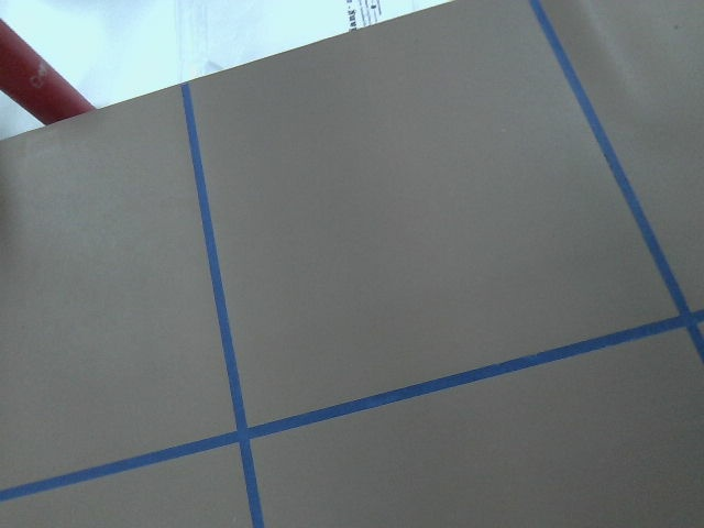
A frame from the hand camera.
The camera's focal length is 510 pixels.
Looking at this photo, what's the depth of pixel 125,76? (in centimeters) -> Close to 64.5 cm.
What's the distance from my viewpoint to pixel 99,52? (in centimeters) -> 66.7 cm.
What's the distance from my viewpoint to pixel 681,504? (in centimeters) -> It's about 39.3 cm away.
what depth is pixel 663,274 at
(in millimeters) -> Pixel 663,274 sits about 447 mm away.
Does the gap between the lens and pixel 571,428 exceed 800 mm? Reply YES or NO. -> NO
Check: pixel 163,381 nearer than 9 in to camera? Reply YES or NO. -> NO
